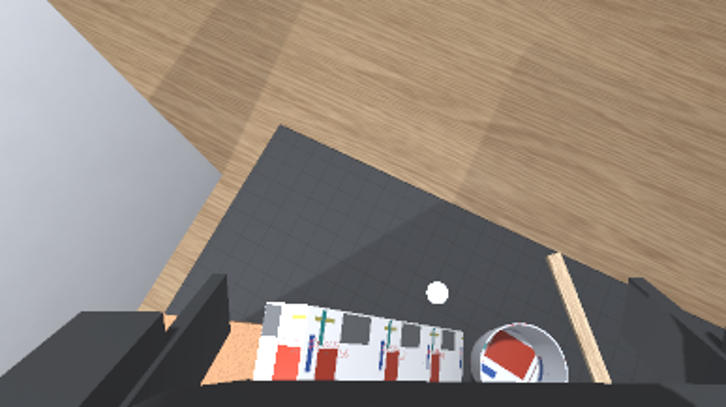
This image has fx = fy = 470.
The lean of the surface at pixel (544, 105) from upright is 90°.
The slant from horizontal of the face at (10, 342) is 90°.
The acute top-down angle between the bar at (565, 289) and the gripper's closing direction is 75°.
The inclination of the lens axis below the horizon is 75°.
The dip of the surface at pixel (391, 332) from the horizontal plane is 62°.
